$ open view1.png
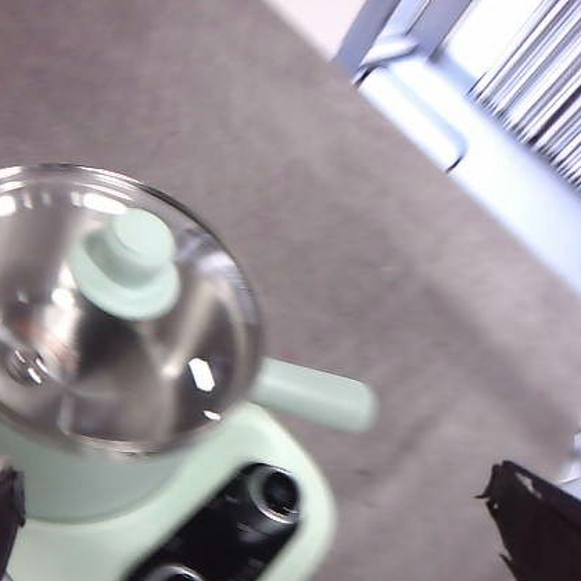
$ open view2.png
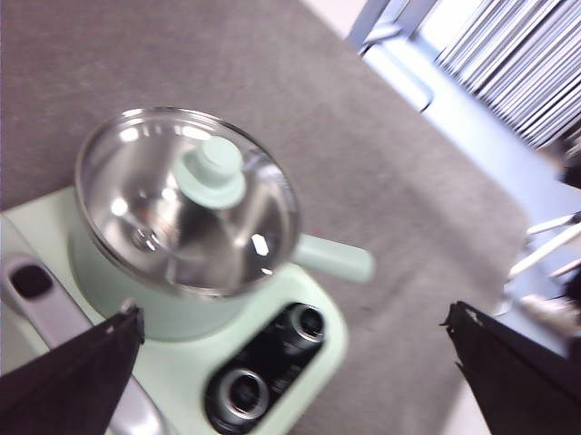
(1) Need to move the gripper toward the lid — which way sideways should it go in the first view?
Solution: left
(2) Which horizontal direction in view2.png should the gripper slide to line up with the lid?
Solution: left
